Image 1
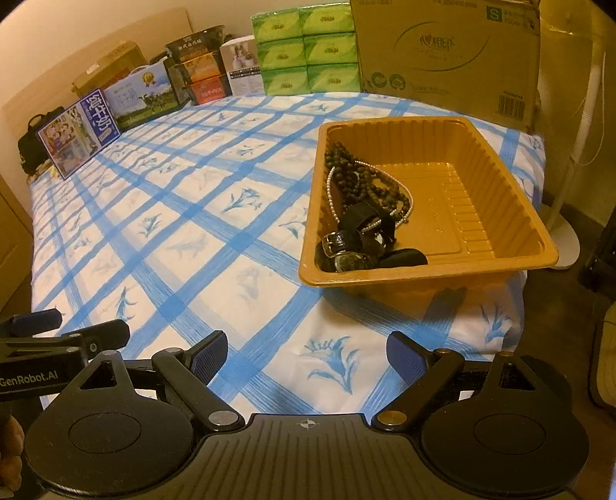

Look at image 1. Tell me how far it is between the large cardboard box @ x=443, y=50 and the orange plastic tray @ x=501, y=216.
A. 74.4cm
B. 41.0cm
B. 41.0cm
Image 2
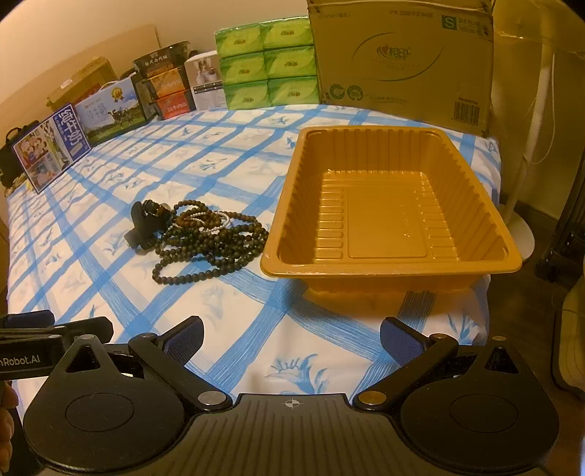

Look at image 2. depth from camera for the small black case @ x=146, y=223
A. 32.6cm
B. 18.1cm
A. 32.6cm
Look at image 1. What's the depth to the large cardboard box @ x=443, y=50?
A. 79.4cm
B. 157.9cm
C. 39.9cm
C. 39.9cm
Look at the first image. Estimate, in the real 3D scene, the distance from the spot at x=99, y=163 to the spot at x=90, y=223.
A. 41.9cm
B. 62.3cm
A. 41.9cm
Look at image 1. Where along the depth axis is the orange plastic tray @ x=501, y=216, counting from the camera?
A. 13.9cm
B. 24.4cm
B. 24.4cm
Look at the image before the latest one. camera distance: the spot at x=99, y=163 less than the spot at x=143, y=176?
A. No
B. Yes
A. No
